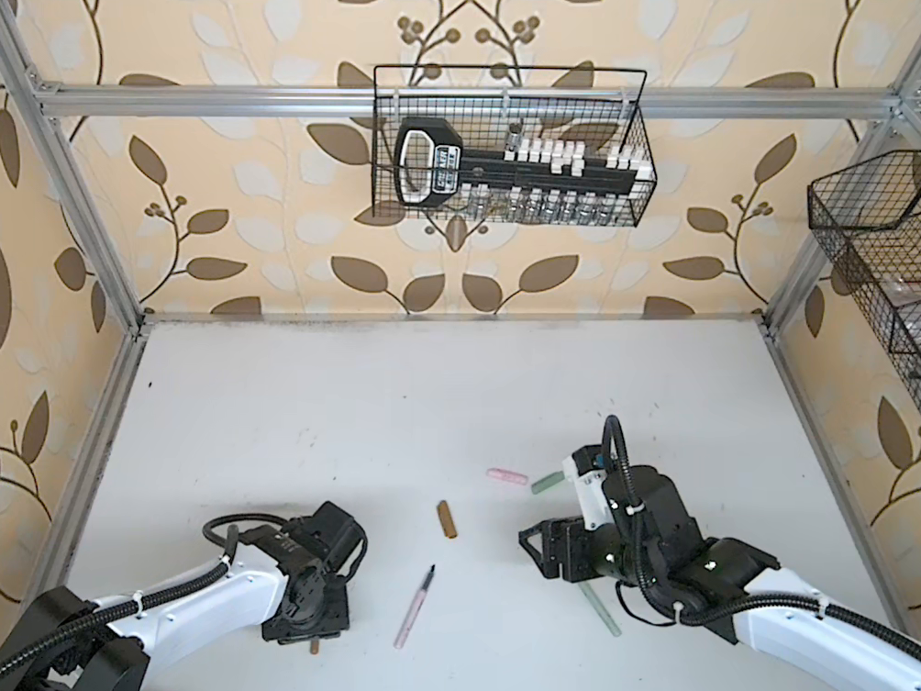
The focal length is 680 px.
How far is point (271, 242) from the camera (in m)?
1.138
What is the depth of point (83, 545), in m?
0.959
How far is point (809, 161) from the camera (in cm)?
101.2
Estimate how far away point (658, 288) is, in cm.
120.2
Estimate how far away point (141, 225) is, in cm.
111.6
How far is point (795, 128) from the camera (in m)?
0.977
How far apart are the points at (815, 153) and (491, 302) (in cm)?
54.7
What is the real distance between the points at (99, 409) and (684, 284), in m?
1.044
